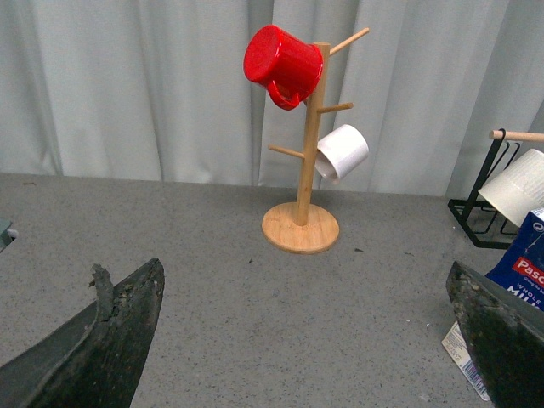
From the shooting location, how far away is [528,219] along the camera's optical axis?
0.972 feet

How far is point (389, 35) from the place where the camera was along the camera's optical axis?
52.5 centimetres

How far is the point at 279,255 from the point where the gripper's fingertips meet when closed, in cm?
42.5

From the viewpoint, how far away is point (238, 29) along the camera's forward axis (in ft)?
1.74

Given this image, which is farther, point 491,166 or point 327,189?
point 327,189

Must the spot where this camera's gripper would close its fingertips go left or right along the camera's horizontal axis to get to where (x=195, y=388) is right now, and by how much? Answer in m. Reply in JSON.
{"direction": "left", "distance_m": 0.088}

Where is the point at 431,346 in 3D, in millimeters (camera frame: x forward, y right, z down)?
(402, 191, 164)

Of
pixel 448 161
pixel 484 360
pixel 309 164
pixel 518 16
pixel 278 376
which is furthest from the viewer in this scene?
pixel 448 161

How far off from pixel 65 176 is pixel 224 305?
0.47 metres

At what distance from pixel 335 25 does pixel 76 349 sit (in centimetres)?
58.6

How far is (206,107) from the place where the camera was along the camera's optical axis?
1.981 feet

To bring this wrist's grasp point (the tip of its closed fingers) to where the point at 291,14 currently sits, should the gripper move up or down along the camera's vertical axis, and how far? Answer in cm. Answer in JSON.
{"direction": "up", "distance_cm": 31.7}

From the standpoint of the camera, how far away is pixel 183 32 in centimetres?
54.1

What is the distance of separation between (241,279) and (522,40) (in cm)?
59.0

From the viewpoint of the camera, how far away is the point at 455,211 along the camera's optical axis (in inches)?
25.40

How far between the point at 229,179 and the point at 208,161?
55 mm

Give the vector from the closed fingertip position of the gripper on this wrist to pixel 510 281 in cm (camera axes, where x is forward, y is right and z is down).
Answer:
(22.1, 21.9, 5.1)

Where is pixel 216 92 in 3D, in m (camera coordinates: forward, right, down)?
(0.586, -0.095, -0.203)

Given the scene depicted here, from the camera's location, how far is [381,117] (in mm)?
603

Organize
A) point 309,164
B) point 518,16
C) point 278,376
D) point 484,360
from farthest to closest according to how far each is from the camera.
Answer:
point 518,16 > point 309,164 > point 278,376 > point 484,360

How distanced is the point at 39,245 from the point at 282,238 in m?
0.37

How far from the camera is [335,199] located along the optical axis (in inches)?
26.32

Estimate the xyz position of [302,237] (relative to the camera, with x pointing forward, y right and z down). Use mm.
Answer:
(543, 49, 45)

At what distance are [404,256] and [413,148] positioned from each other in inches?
8.96

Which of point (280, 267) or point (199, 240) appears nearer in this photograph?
point (280, 267)

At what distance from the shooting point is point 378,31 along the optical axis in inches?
20.44

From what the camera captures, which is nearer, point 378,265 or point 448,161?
point 378,265
